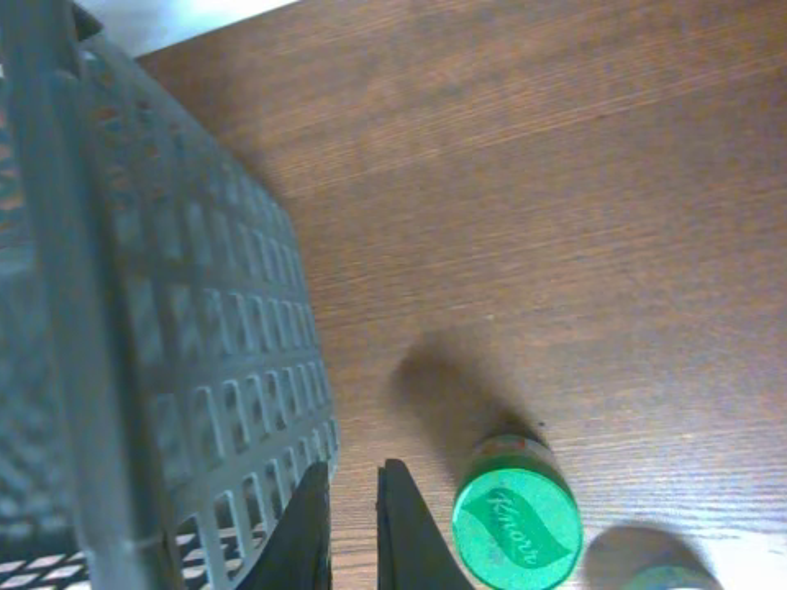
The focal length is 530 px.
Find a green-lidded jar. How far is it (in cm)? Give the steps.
Pixel: (515, 521)
Edges: (454, 512), (577, 512)
Span in pixels = 577 - 454 = 123 px
Physical span: about 6.1 cm
Depth = focal length * physical span / span in pixels = 530 * 6.1 / 123 = 26.3 cm
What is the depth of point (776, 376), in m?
0.32
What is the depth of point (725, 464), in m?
0.32
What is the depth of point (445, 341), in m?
0.37
